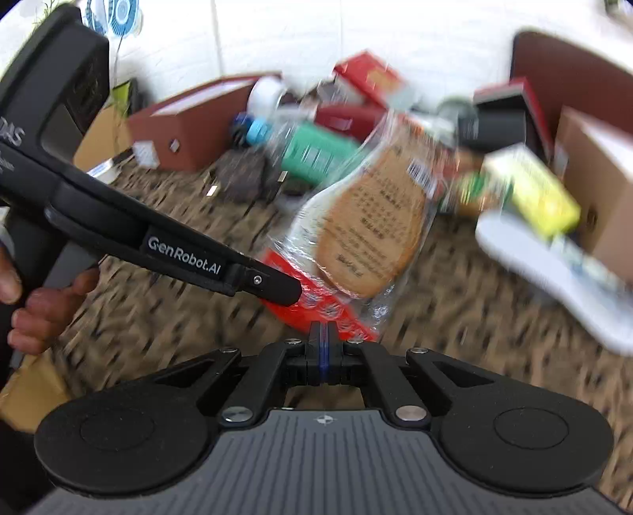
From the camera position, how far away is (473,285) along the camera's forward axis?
9.45 inches

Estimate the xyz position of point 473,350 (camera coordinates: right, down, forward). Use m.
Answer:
(0.111, 0.070, 0.193)

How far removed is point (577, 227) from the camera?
0.266 m

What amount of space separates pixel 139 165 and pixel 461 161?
59.1cm

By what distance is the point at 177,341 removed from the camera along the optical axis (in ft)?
0.695

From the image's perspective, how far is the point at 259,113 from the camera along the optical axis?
15.53 inches

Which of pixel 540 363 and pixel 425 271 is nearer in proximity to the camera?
pixel 540 363

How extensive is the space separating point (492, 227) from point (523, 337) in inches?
3.99

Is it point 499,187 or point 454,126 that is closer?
point 499,187

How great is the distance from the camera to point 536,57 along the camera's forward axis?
1.015 feet

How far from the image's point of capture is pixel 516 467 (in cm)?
3.4

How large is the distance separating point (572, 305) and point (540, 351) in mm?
50

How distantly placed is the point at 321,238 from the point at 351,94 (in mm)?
339

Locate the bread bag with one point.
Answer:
[372, 229]

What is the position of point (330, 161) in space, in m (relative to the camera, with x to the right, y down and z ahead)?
(0.005, -0.097, 0.294)

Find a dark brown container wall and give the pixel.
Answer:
[554, 67]

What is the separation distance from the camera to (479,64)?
386 millimetres

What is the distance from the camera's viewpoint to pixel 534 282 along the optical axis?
0.223 m

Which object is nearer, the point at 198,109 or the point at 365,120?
the point at 365,120
